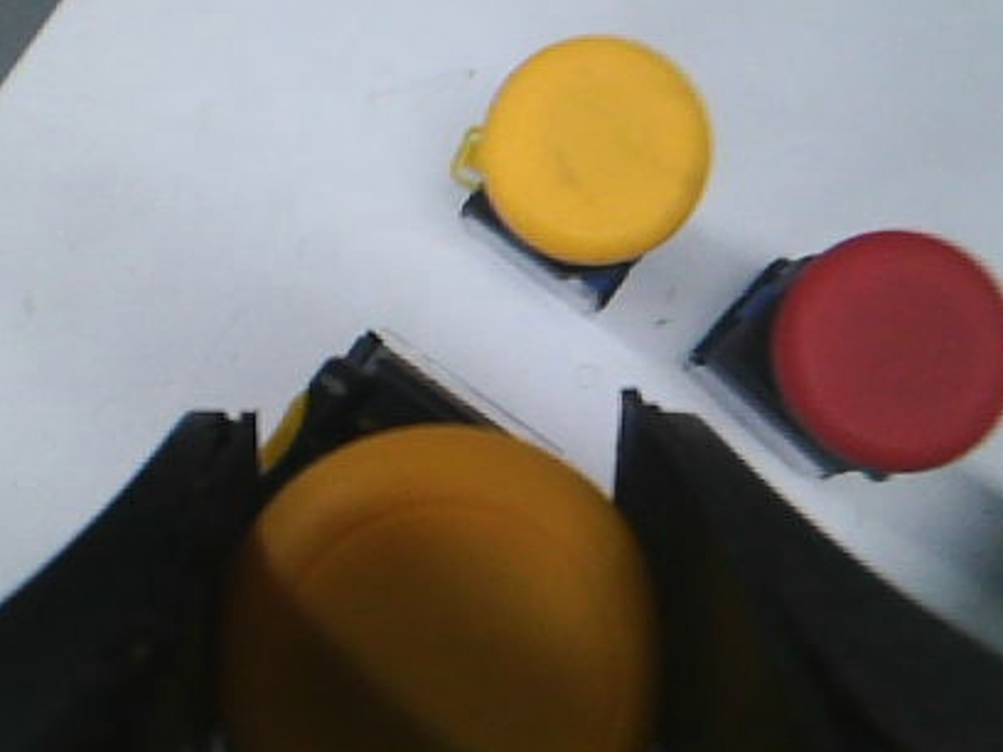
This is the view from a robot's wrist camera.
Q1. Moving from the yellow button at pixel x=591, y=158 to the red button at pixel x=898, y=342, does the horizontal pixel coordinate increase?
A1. yes

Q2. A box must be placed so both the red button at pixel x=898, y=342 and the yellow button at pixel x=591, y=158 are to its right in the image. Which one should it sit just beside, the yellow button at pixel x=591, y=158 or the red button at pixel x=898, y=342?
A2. the yellow button

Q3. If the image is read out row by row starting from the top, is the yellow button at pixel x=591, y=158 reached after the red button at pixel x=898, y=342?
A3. no

